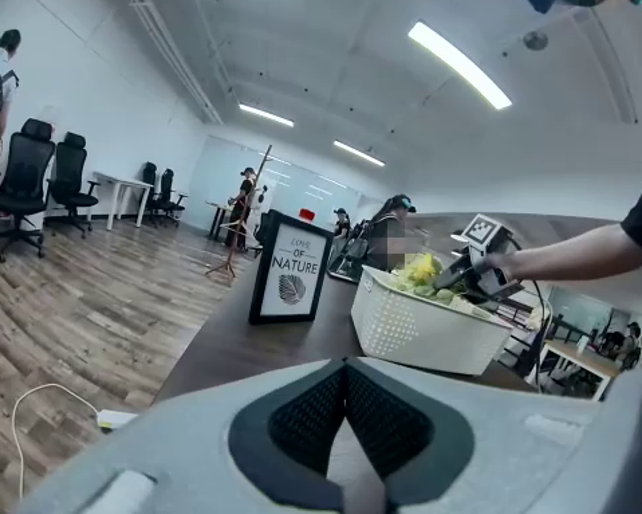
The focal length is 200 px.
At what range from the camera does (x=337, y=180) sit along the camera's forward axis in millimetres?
5042

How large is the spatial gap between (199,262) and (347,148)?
3.662 meters

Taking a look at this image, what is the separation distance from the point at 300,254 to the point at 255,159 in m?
5.182

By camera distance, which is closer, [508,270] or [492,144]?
[508,270]

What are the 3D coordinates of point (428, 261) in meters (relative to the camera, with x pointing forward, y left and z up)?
(0.444, -0.256, -0.009)

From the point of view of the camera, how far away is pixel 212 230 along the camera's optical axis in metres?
4.540

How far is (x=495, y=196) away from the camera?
94.07 inches

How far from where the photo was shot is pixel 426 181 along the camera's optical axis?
416.1 cm

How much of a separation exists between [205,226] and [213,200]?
2.111ft

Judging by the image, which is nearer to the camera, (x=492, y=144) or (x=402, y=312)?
(x=402, y=312)

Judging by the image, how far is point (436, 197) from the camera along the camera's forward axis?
3756mm

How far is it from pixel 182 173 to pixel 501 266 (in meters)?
5.895

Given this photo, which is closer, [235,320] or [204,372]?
[204,372]

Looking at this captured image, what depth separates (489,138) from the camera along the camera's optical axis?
250.2 cm

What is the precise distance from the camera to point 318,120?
4.472 metres

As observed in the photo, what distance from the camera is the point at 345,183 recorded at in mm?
5067

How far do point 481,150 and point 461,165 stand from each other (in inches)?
19.50

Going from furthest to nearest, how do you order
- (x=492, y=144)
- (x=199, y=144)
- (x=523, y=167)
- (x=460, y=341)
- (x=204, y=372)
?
(x=199, y=144)
(x=492, y=144)
(x=523, y=167)
(x=460, y=341)
(x=204, y=372)

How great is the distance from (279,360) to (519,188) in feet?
11.407

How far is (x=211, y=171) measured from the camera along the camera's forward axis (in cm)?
459.7

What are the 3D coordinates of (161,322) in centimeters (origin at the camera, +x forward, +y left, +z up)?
(128.1, 118.0, -47.1)

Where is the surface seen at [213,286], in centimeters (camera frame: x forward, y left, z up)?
(223.9, 124.2, -33.5)

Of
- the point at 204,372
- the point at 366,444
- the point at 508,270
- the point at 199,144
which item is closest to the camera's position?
the point at 366,444
